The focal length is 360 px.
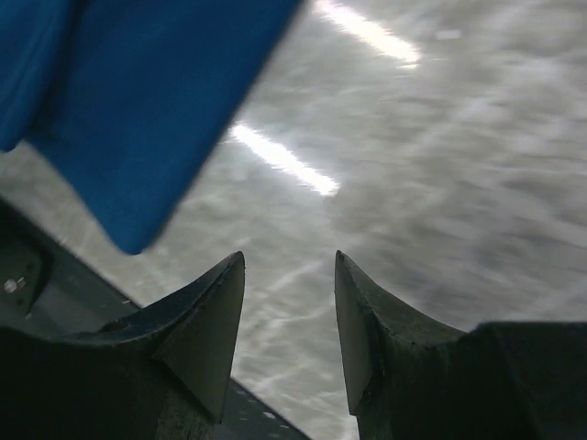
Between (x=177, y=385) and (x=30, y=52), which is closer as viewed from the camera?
(x=177, y=385)

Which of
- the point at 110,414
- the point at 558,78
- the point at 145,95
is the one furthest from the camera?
the point at 145,95

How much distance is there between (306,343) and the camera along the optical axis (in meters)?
0.236

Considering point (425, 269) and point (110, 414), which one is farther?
point (425, 269)

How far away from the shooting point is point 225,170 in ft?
0.739

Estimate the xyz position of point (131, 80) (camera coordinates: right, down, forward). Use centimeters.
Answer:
(-10.8, -8.8, 22.8)

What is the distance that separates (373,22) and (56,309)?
0.326 meters

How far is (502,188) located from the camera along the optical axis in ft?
0.586

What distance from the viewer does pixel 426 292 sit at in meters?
0.203

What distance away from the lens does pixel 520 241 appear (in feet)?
0.596

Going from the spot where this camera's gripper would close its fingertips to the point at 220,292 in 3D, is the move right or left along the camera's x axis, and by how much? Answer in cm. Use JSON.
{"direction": "left", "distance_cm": 1.8}

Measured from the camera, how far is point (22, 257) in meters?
0.291

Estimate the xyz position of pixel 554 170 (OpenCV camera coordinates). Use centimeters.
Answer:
(12.1, -2.2, 17.0)

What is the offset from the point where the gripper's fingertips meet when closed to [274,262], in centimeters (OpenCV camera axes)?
(-1.1, 1.0, 8.0)

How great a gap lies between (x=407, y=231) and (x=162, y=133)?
16.2 centimetres

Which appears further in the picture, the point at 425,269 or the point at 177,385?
the point at 425,269

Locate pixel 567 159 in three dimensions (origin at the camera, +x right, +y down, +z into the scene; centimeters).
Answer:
(12.5, -2.7, 16.7)

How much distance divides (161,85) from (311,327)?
7.05 inches

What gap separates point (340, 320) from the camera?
0.408 ft

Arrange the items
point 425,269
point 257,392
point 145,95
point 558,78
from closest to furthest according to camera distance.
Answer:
point 558,78 → point 425,269 → point 145,95 → point 257,392

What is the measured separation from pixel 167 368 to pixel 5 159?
0.314 meters

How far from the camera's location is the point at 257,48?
0.648 feet

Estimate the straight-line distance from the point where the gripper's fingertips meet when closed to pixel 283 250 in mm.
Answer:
76

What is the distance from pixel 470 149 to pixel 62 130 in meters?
0.268

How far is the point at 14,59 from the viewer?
23.9 centimetres

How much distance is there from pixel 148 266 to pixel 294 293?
114 millimetres

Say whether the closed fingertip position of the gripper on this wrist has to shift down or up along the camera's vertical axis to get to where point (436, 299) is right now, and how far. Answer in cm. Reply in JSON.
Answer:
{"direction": "down", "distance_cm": 2.7}
